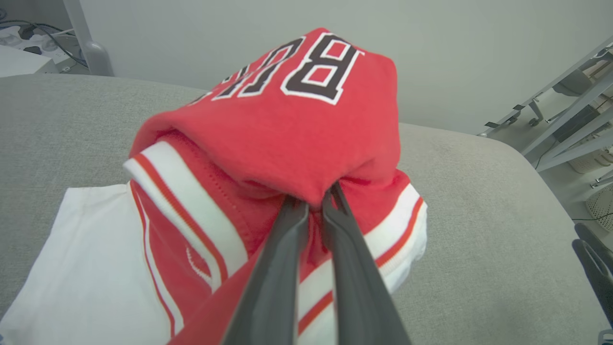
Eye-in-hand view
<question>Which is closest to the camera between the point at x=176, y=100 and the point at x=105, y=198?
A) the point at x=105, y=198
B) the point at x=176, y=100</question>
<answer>A</answer>
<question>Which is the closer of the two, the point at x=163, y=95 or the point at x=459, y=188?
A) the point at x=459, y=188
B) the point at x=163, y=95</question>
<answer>B</answer>
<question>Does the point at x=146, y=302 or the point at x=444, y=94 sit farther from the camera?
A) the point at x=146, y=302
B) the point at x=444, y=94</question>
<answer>B</answer>
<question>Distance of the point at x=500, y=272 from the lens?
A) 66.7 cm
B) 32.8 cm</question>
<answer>B</answer>
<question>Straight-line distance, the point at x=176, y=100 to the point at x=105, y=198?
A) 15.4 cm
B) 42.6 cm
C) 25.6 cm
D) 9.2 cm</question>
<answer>A</answer>
